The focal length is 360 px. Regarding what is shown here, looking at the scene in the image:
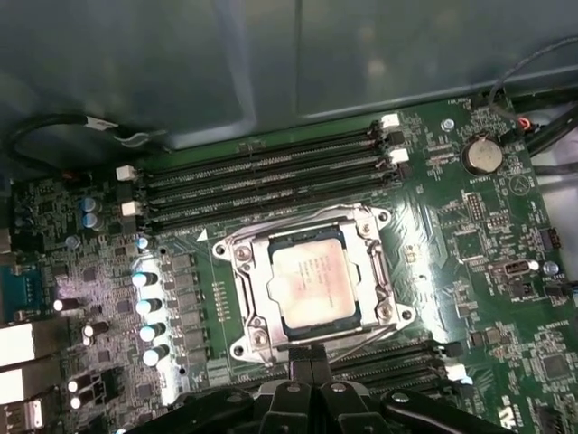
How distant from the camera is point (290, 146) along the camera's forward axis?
20.9 cm

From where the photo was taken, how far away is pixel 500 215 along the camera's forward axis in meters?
0.208

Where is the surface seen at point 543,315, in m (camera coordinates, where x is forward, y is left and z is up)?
(0.200, -0.144, -0.053)

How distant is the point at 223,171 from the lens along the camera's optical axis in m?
0.209

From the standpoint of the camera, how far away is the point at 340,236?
19.9 cm

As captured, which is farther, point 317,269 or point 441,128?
point 441,128

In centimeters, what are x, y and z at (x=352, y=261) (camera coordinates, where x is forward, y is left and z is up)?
(19.6, -3.6, -2.2)

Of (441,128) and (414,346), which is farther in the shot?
(441,128)

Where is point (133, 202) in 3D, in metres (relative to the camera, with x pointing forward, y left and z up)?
(0.188, 0.081, 0.010)

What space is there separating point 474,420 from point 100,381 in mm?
174

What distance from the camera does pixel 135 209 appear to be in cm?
18.8

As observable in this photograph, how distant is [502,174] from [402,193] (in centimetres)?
6.2

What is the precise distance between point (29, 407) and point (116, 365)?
0.136ft

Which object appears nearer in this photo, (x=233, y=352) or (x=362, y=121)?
(x=233, y=352)

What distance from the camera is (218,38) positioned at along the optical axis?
130mm

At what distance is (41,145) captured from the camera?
0.170 metres

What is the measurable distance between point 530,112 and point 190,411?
0.868 ft

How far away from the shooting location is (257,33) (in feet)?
0.428

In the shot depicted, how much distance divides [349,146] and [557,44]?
113mm

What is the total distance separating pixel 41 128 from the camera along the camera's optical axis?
0.158m

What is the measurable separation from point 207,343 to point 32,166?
0.411 ft
